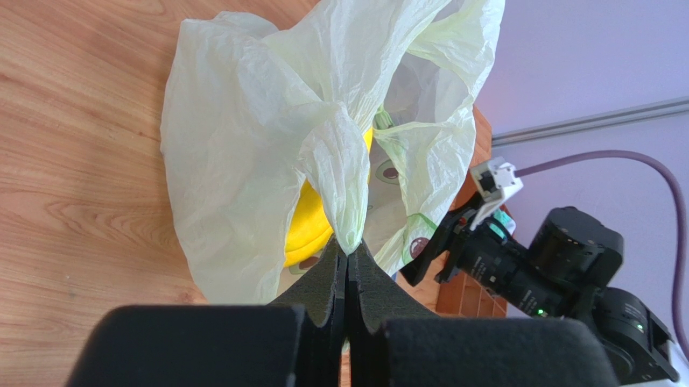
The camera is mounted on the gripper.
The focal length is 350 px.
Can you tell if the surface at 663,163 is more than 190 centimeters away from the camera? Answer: no
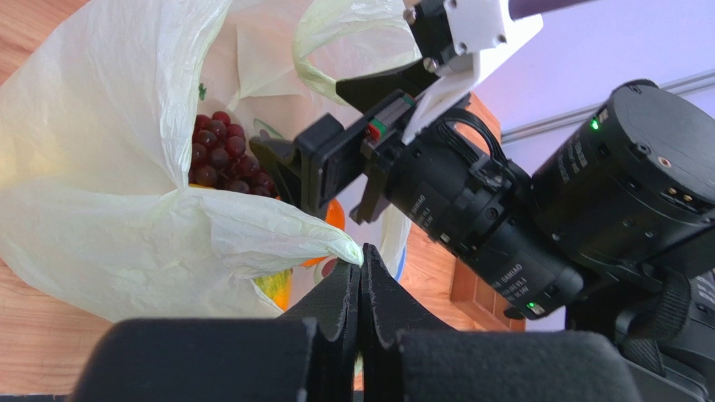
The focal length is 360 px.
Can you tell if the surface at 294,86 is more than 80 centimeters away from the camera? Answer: no
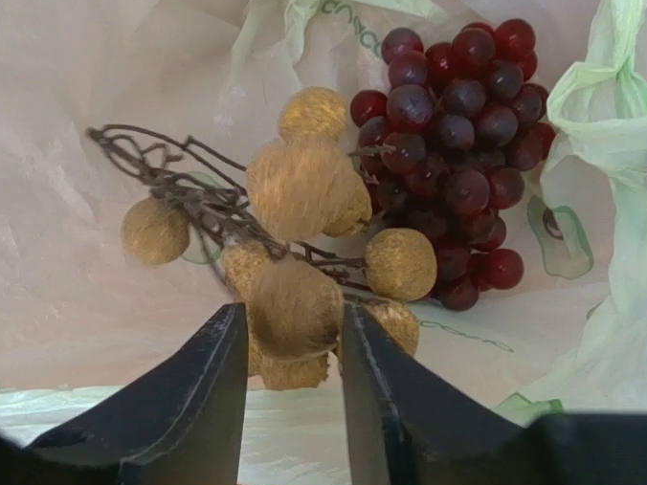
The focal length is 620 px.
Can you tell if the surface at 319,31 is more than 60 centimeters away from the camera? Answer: no
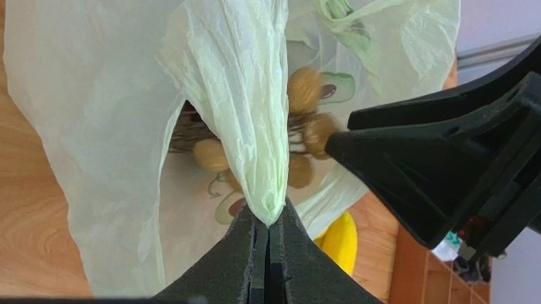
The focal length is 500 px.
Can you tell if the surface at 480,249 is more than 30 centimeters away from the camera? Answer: no
